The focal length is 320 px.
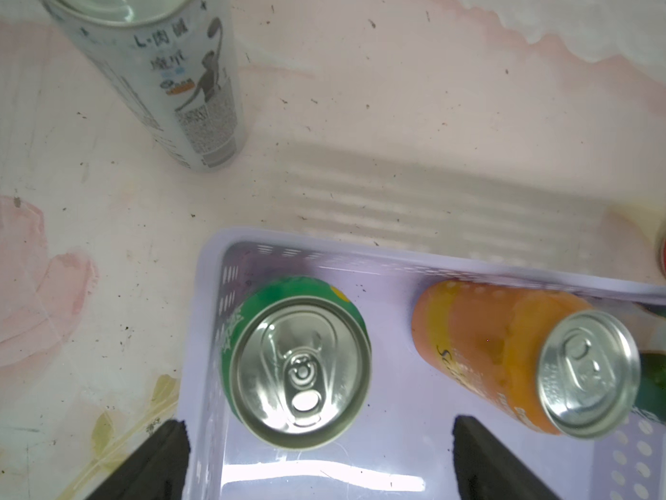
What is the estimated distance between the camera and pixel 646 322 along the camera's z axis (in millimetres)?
193

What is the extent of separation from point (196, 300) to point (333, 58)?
20.0 centimetres

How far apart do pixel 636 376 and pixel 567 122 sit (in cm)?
22.2

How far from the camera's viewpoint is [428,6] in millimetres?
269

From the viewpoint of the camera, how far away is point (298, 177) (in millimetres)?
241

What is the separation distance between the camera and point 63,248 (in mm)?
206

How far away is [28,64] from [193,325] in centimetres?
20.8

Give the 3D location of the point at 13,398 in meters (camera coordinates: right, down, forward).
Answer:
(-0.205, 0.089, 0.197)

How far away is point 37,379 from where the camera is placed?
200 mm

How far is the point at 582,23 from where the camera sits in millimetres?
301

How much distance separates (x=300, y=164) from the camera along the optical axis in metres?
0.242

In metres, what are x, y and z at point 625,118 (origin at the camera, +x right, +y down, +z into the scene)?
(0.267, -0.112, 0.308)

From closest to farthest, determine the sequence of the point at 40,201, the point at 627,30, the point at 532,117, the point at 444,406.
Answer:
the point at 40,201 < the point at 444,406 < the point at 532,117 < the point at 627,30

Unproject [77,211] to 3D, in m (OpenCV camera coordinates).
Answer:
(-0.170, -0.024, 0.208)

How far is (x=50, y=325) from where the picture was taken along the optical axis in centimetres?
20.3

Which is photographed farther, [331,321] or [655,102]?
[655,102]

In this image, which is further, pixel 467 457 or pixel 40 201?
pixel 40 201

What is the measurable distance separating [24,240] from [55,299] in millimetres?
41

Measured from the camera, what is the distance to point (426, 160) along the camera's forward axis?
264mm

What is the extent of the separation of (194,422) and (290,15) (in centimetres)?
26.1

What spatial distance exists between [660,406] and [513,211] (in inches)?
5.86

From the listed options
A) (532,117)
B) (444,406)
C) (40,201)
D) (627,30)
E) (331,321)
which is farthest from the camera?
(627,30)
